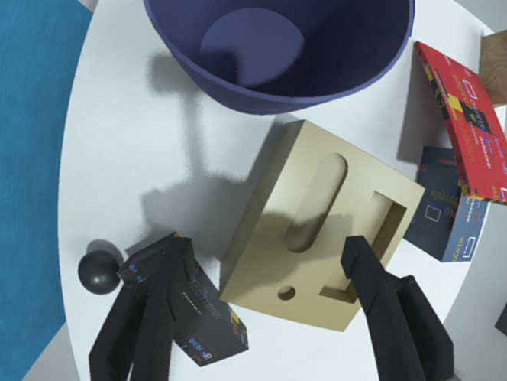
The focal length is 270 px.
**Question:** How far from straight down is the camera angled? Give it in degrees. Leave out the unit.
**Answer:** 13

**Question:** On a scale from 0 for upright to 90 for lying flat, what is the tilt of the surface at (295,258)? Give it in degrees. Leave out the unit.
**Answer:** 90

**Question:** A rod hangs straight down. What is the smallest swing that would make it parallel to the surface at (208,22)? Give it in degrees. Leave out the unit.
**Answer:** 9

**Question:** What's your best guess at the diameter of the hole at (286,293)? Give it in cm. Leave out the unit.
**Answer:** 1.4

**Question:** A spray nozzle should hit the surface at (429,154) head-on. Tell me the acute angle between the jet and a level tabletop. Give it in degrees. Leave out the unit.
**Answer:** 0

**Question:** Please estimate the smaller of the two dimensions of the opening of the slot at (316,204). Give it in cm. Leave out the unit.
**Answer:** 2.2

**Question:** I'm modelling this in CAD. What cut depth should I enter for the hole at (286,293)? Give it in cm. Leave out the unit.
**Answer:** 0.9

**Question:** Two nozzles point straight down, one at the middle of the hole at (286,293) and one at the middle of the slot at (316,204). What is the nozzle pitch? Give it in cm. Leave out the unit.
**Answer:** 6.9

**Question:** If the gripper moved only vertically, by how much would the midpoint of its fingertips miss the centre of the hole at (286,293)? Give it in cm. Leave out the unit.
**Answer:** 4.8

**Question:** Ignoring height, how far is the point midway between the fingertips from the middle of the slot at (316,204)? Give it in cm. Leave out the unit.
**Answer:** 4.1

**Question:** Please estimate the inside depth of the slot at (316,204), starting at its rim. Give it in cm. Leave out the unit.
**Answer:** 0.5

